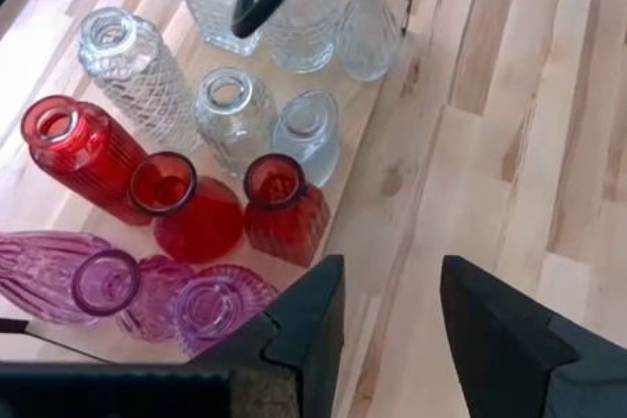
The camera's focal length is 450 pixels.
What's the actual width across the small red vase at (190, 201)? about 5.8 cm
